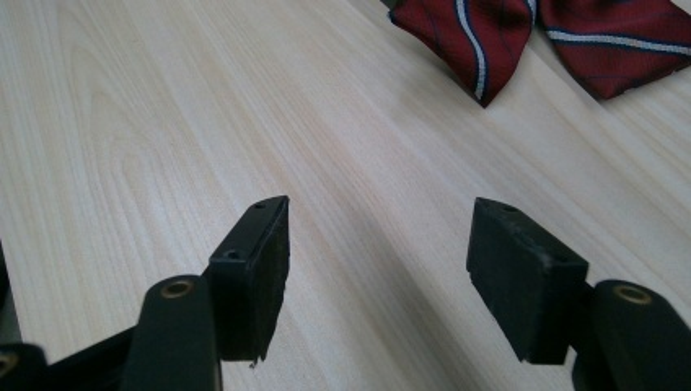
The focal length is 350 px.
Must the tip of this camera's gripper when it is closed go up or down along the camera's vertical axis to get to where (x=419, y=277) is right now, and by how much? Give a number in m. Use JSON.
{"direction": "down", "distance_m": 0.024}

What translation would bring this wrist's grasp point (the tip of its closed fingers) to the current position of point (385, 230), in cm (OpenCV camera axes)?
(0.8, 0.6, 3.7)

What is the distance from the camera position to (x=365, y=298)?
141 millimetres

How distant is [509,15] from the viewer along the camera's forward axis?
158mm

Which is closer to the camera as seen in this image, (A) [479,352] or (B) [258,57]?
(A) [479,352]

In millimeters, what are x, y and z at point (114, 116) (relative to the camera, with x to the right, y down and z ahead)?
(-123, -43, 189)

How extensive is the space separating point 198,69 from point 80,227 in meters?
0.10

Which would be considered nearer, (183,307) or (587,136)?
(183,307)

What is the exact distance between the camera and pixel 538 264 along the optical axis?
0.07 meters

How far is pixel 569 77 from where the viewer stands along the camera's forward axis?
0.16 metres

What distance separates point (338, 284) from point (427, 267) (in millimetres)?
37

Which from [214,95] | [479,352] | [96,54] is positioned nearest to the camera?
[479,352]

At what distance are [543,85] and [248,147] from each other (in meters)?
0.14

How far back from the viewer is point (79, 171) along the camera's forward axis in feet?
0.59

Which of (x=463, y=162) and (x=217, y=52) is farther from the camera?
(x=217, y=52)

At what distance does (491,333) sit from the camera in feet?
0.43

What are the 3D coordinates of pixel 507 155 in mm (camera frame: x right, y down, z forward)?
(71, -18, 154)

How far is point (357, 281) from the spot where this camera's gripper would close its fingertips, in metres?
0.04

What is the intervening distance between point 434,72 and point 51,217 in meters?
0.20

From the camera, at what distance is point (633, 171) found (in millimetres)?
145

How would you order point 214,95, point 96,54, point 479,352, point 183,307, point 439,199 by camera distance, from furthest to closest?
point 96,54 > point 214,95 > point 439,199 > point 479,352 > point 183,307

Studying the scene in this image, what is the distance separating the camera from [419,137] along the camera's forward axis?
6.38 inches

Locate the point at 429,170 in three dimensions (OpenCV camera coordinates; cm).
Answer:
(3.8, -1.2, 15.6)

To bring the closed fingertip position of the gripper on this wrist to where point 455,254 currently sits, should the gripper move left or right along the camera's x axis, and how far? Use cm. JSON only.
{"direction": "right", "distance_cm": 3.6}

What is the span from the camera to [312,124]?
0.562 ft

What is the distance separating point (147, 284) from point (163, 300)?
0.347ft

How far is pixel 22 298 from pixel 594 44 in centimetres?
28.1
